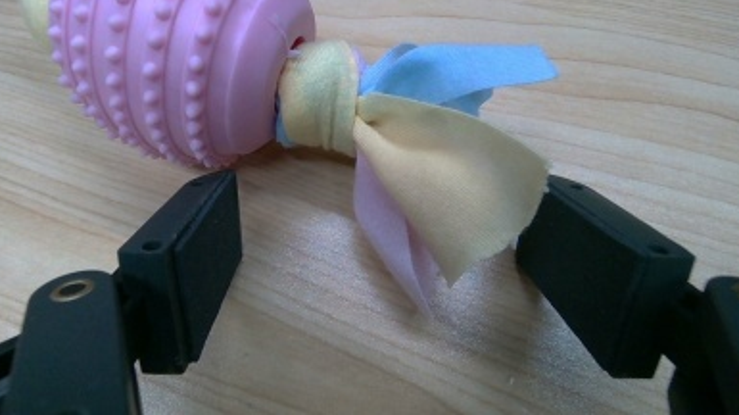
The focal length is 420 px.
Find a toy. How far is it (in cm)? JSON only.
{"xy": [202, 75], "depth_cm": 7.6}
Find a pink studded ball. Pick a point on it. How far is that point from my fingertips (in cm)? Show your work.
Where the fingertips would meet: pixel (377, 208), depth ≈ 11.2 cm
Pink studded ball: pixel (177, 25), depth ≈ 7.3 cm
Ahead = object depth - fingertip depth = 7.3 - 11.2 = -3.9 cm
Right of the fingertips ≈ -3.8 cm
Down from the fingertips ≈ -3.4 cm
Distance = √(ahead² + right² + down²) = √((-3.9)² + (-3.8)² + (-3.4)²) = 6.4 cm
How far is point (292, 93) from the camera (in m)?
0.088
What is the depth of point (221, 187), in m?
0.082
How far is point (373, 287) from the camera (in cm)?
9.9
